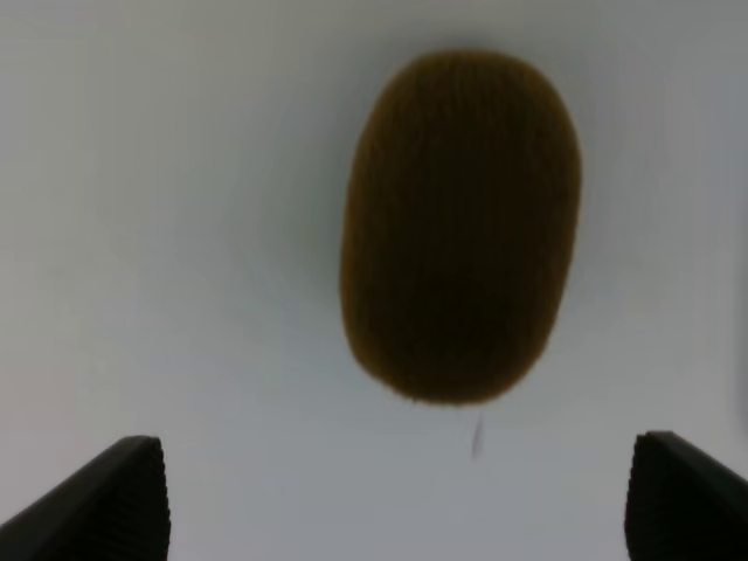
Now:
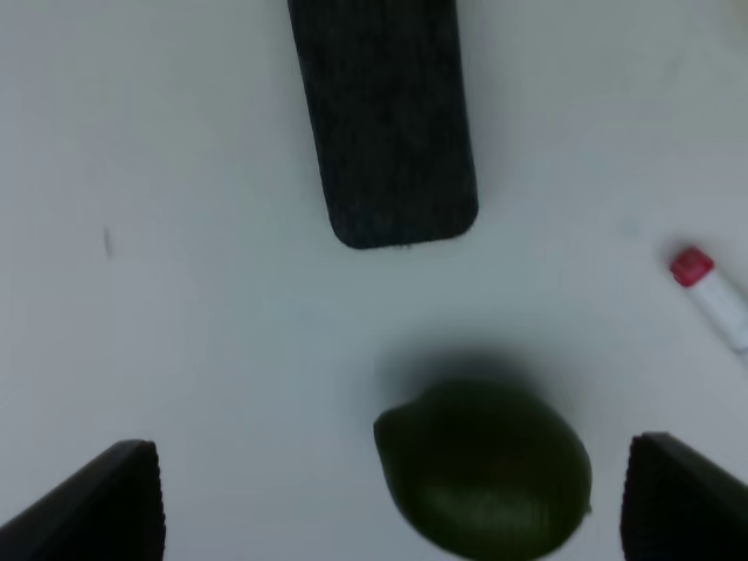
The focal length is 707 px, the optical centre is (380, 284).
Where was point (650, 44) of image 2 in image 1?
out of view
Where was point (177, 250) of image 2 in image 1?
[527, 428]
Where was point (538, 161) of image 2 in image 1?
out of view
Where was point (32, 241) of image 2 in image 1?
[352, 404]
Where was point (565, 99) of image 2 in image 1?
out of view
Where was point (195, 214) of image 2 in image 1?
[562, 387]
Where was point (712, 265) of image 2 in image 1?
out of view
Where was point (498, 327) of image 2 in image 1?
out of view
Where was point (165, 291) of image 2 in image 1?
[499, 476]
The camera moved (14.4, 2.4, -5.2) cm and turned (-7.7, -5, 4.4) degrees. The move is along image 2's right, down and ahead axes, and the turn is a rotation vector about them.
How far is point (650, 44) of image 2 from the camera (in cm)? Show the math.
Same point in image 1: out of view, so can't triangulate
Depth by eye ~ 24.0 cm
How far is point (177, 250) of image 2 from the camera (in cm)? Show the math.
Same point in image 1: (527, 428)
Lens distortion: small
Corrected for the turn = (527, 428) rotated by (7.7, 5, -4.4) degrees = (597, 319)
Shift in x = 597 - 177 = 420 px
Pixels from centre = 597 - 380 = 217 px
Depth = (focal length * move right - pixels from centre * move ahead) / shift = (707 * 14.4 - 217 * (-5.2)) / 420 = (10180.8 - (-1128.4)) / 420 = 11309.2 / 420 = 26.9 cm
